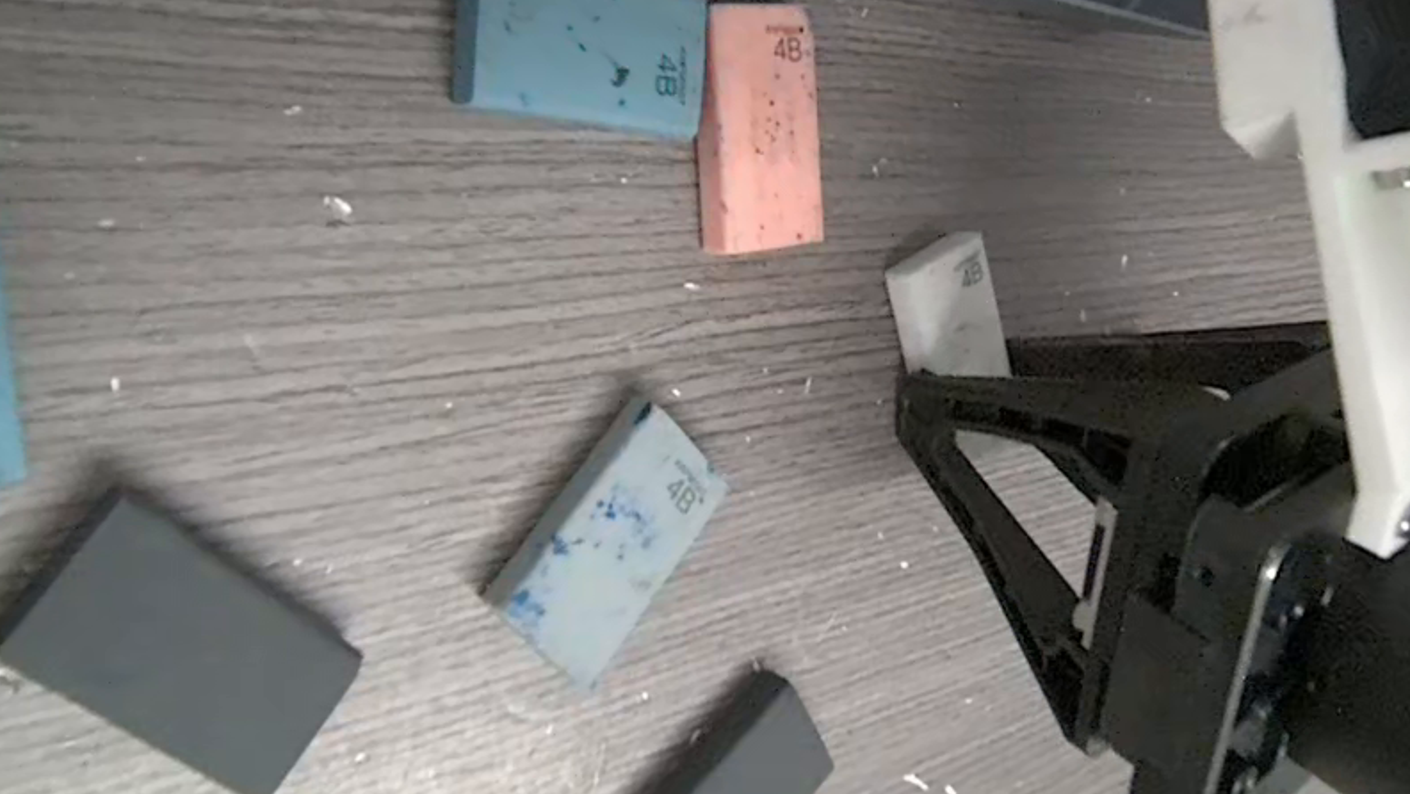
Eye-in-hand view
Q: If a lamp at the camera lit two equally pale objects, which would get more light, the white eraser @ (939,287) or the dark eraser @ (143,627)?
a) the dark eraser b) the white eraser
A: a) the dark eraser
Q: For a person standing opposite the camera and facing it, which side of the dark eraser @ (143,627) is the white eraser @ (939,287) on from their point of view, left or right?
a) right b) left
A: b) left
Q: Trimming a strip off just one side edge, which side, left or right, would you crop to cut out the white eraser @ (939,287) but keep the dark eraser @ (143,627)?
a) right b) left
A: a) right
